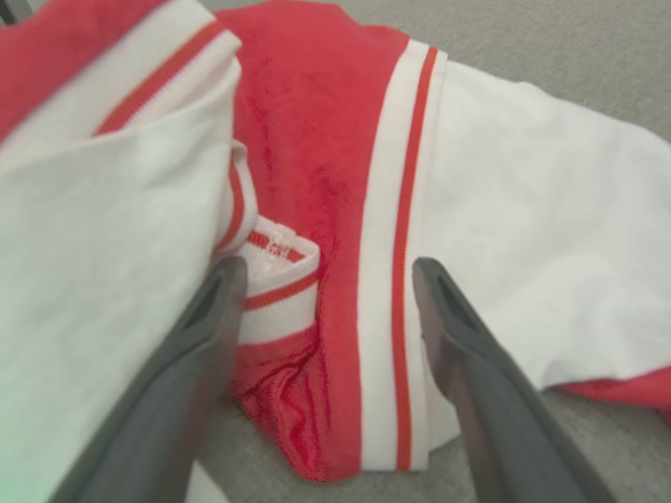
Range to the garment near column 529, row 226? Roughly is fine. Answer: 5 inches
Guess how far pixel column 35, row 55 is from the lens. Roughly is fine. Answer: 3 inches
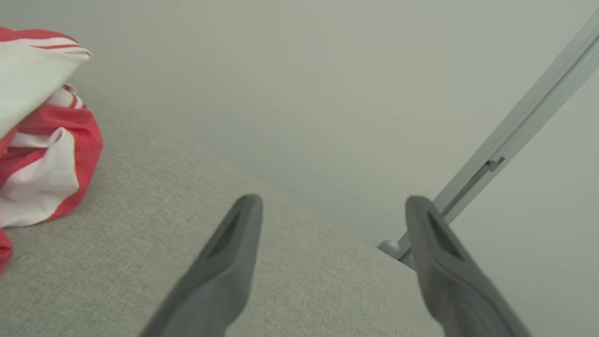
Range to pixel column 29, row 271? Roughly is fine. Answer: 9 inches
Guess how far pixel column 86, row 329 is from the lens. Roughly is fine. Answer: 9 inches
